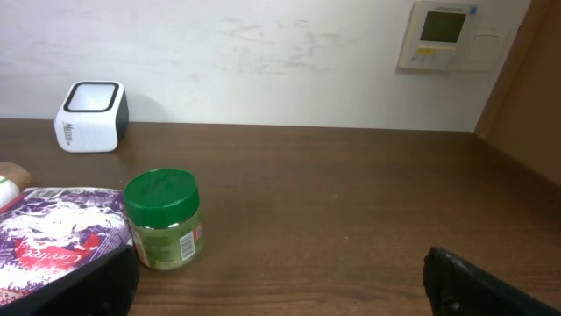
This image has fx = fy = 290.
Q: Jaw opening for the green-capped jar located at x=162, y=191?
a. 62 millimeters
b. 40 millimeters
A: a
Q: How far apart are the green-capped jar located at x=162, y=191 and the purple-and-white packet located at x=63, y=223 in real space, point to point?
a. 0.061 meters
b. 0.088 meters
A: b
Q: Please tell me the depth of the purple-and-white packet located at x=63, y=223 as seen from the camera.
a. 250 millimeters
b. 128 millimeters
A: a
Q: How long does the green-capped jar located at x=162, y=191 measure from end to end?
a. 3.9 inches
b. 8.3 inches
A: a
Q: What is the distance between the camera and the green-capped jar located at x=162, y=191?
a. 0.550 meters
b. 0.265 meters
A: b
